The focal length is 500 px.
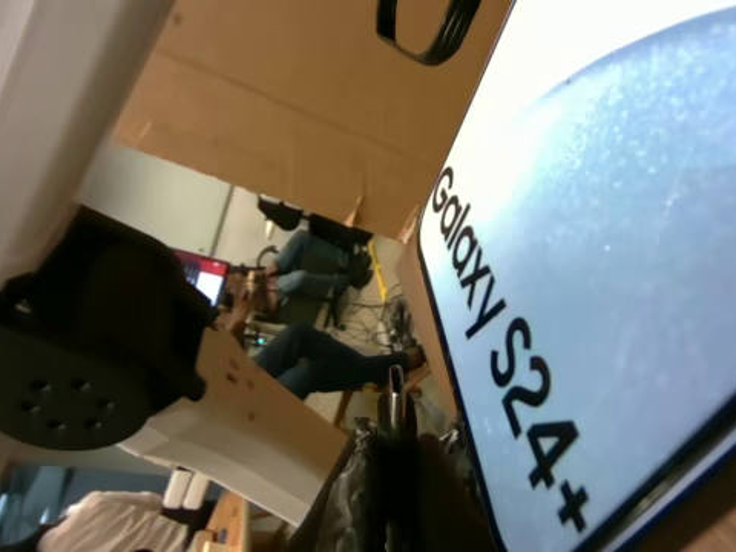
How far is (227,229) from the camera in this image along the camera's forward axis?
4.258m

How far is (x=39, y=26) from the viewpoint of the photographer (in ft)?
0.525

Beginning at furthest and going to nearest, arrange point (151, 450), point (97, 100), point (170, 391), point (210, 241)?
point (210, 241), point (151, 450), point (170, 391), point (97, 100)

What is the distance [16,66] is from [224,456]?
8.14 inches

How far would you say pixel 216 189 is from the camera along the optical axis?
13.690 ft

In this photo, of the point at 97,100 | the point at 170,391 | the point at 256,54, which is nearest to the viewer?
the point at 97,100

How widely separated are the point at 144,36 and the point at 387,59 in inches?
31.89

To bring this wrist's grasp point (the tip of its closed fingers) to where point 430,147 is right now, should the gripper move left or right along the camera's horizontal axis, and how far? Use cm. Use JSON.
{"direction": "right", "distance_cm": 11.4}

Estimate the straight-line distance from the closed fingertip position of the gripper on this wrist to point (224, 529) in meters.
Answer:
2.171

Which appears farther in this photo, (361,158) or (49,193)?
(361,158)

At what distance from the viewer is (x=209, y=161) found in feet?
3.142

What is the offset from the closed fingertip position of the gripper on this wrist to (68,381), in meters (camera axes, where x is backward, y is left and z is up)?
(-0.121, 0.131, -0.009)

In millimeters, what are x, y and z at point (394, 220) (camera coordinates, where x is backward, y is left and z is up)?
(-995, -56, 112)

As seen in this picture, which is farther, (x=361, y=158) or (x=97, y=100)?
(x=361, y=158)

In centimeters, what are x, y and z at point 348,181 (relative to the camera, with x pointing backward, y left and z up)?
(-97.4, 3.4, 18.3)

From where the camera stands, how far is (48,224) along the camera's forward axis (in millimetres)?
195

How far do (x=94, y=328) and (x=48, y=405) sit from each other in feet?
0.122

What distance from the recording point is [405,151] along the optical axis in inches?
37.67

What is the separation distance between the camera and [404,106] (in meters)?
0.931

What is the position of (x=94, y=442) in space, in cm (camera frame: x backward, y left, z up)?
(-23.5, 12.3, -7.5)

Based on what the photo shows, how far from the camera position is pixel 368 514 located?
0.063m

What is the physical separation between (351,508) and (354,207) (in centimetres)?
94.1

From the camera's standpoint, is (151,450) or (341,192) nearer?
(151,450)

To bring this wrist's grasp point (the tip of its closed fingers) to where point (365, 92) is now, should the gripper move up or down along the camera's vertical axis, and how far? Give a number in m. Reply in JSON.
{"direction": "up", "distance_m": 0.375}

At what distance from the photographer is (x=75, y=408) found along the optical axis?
0.223 m

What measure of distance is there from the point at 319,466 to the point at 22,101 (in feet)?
0.789
